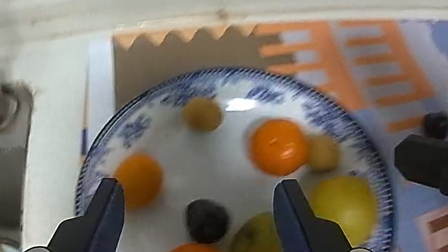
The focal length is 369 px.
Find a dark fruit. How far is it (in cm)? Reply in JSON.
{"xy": [206, 221], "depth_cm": 20.6}
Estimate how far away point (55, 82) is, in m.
0.305
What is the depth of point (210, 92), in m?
0.287
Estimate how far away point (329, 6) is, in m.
0.368
